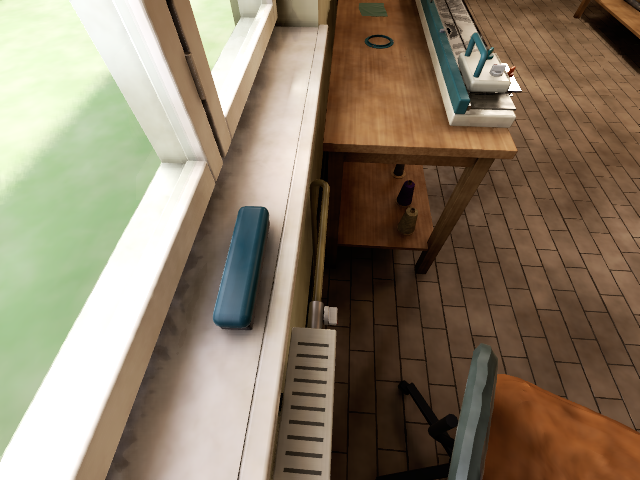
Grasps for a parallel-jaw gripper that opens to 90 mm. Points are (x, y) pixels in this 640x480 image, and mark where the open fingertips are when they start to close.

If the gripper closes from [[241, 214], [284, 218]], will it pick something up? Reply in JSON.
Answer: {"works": false, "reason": "off_balance"}

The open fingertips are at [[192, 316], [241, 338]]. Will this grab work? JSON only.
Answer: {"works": false, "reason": "slips"}

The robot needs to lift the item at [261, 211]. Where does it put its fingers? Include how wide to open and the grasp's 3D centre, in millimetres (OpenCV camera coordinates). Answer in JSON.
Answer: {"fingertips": [[222, 262], [271, 268]], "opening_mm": 83, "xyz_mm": [-121, 43, 500]}

